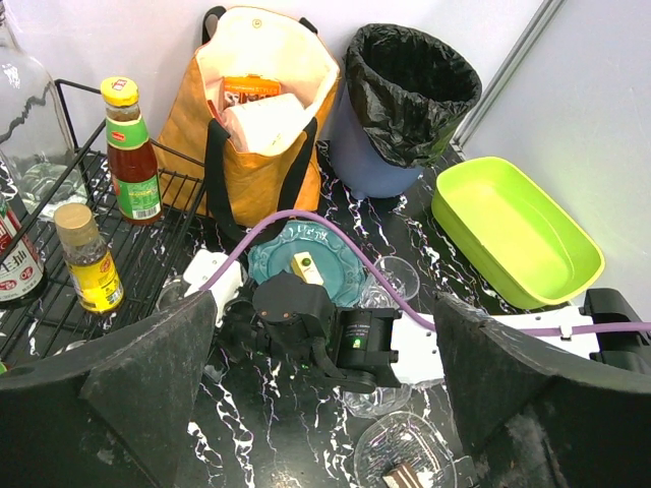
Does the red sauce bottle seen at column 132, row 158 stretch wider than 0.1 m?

No.

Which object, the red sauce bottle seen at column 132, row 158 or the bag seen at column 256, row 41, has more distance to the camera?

My answer is the bag.

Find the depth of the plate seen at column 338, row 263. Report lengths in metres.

0.734 m or so.

